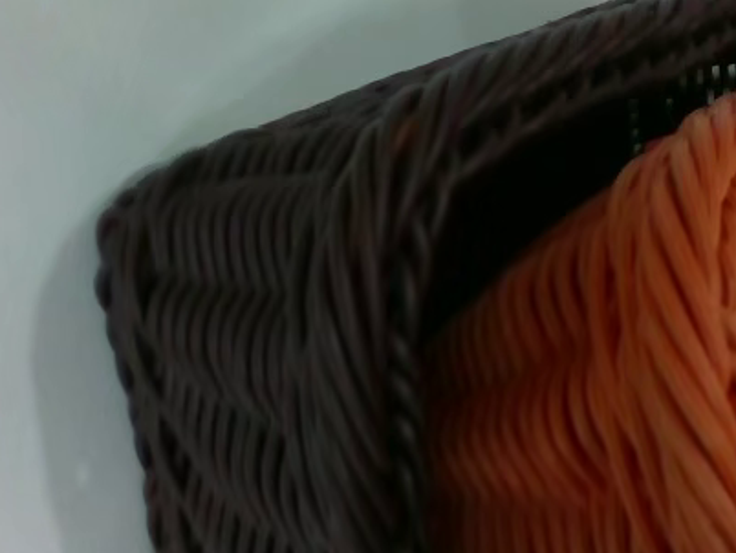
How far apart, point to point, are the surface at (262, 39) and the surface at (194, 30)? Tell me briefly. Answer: I'd say 20 mm.
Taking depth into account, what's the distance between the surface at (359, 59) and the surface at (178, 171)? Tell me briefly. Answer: 76 mm or so.
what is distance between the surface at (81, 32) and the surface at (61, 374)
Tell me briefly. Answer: Around 71 mm, point to point.
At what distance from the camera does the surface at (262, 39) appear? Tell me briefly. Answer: Close to 260 mm.
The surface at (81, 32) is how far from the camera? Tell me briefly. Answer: It's 226 mm away.
